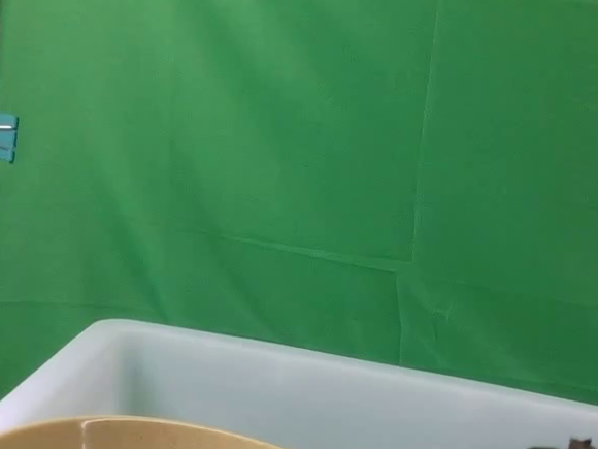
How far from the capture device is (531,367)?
672 millimetres

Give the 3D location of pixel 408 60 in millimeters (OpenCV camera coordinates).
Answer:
(76, -114, 655)

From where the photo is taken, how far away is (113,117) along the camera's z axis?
0.677m

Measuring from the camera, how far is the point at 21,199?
69.1 centimetres

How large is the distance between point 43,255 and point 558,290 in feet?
1.238

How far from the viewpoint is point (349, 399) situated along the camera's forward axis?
2.140ft

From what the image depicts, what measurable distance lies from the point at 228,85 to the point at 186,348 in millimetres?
190

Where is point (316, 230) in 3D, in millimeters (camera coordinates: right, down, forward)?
(12, 5, 675)

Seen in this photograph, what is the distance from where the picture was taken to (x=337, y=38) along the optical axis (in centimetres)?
65.7

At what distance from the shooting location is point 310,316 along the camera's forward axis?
682mm

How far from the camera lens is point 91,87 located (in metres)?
0.676

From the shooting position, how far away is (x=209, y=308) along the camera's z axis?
68.9 cm

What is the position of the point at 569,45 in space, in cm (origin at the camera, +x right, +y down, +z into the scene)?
(18.4, -12.1, 64.5)

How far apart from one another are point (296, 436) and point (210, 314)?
0.362 ft

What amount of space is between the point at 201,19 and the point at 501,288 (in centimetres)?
28.6

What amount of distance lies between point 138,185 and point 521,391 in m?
0.314

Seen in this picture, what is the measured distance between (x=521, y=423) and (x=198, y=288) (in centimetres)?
25.1

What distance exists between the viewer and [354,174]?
668 millimetres
